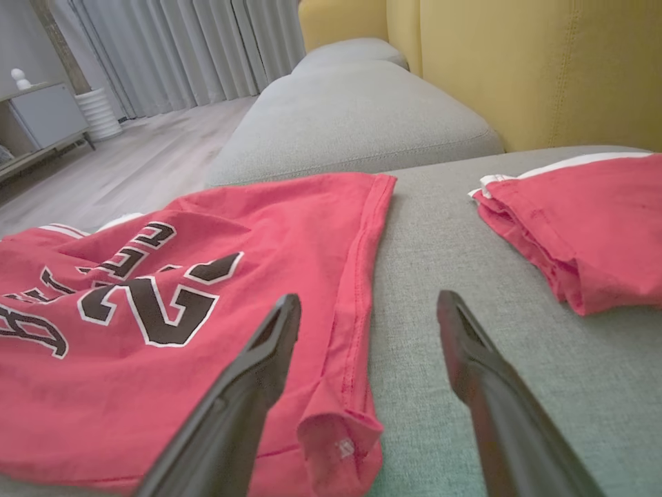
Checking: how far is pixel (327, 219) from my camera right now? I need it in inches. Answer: Looks like 11.2in.
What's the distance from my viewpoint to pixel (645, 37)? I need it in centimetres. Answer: Around 40.5cm.
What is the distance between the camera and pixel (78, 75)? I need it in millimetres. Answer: 2957mm.
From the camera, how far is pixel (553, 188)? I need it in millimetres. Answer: The depth is 234mm.
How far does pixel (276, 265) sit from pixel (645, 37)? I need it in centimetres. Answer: I'd say 55.3cm.
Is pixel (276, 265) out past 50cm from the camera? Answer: Nope
